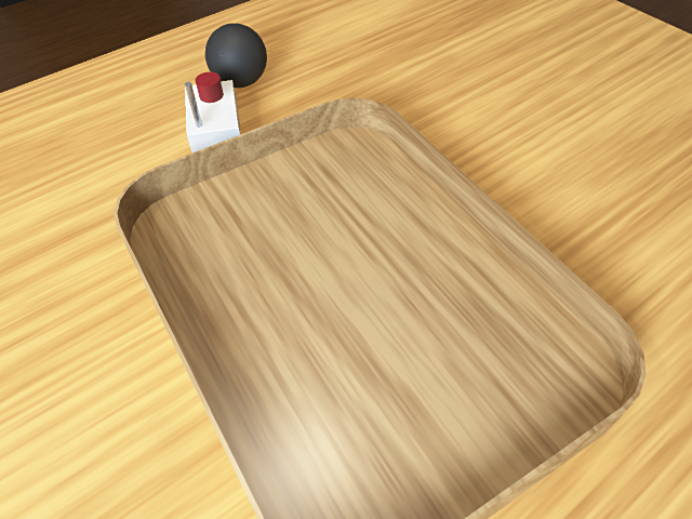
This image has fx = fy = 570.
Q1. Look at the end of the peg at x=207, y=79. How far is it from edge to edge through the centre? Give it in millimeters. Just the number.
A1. 21

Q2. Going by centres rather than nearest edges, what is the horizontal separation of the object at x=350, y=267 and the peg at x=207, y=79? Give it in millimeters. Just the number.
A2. 227

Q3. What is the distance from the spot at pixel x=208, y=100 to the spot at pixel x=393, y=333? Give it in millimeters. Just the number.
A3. 262

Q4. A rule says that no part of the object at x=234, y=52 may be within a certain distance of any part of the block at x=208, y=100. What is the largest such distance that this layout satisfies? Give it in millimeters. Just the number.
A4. 9

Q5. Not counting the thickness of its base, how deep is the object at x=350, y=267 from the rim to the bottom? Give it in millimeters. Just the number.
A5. 29

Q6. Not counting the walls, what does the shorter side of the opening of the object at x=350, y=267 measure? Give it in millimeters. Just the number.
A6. 231

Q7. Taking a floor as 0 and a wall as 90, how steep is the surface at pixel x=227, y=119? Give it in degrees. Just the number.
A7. 0

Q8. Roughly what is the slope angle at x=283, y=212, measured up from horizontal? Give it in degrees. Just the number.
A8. 0

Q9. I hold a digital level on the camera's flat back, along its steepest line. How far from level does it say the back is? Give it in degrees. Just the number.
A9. 39

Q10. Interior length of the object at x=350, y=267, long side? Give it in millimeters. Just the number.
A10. 317

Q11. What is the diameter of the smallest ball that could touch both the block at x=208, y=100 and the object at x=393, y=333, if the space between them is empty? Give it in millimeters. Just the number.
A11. 13

